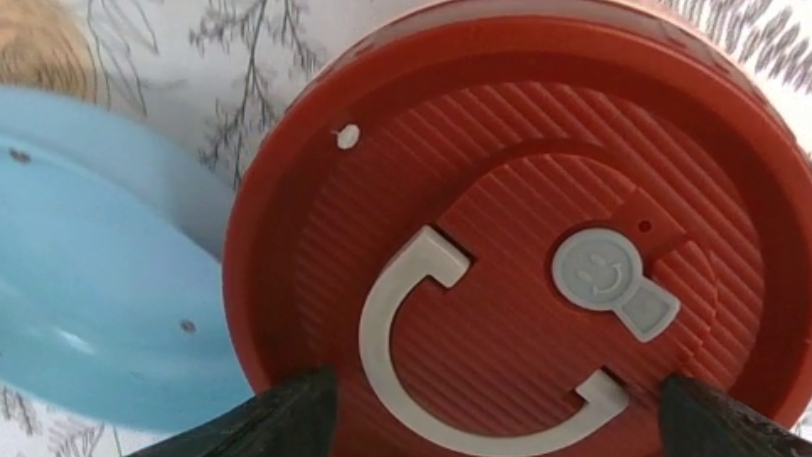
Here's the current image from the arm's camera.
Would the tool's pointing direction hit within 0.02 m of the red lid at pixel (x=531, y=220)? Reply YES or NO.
NO
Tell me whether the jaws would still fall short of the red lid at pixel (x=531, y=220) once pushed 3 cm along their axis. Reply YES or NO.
NO
